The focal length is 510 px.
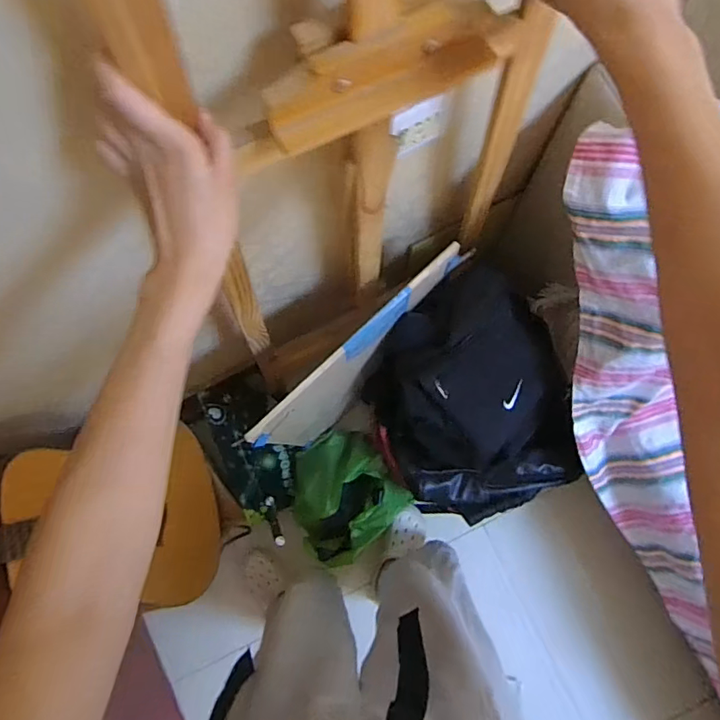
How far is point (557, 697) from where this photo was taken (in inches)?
49.04

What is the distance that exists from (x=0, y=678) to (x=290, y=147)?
35.7 centimetres

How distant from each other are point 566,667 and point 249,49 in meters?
1.431

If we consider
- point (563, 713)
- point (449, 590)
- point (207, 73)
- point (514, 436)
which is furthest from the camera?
point (563, 713)

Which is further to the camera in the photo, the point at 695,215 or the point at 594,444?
the point at 594,444

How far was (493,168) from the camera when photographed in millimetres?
670

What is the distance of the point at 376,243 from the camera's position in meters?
0.734

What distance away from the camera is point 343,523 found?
1242 mm

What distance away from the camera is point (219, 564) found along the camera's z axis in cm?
124.5

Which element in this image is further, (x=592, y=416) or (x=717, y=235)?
(x=592, y=416)

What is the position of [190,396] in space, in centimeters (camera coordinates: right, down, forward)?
(-41.7, 8.9, 126.5)

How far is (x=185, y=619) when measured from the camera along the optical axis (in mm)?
1198

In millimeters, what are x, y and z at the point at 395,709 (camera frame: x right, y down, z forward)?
(32, 319, 470)

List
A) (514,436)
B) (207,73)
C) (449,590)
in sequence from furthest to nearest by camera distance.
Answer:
(514,436) → (449,590) → (207,73)

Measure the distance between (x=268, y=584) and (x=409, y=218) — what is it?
0.933m

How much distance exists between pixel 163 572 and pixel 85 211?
99.2cm

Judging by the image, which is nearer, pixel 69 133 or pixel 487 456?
pixel 69 133

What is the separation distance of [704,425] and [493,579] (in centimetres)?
125.5

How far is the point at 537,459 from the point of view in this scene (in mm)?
1131

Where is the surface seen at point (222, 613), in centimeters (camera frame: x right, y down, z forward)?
(-32.7, 60.4, 122.5)

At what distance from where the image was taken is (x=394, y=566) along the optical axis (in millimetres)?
1172

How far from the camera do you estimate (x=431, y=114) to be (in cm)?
58.7

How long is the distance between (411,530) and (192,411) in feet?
2.048
